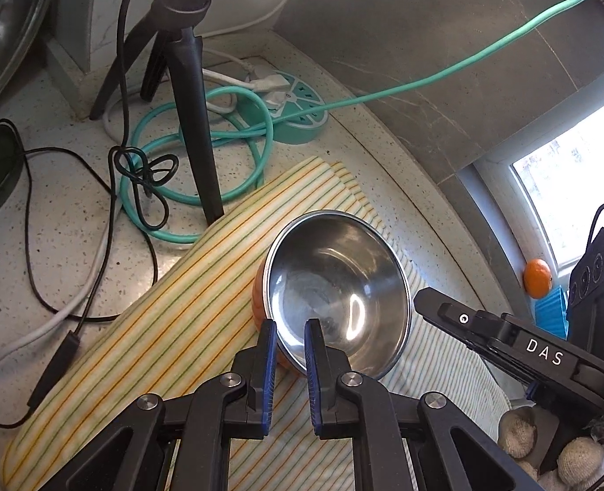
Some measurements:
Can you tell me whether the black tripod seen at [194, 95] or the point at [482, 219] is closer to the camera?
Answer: the black tripod seen at [194, 95]
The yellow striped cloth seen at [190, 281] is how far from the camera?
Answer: 16.6 cm
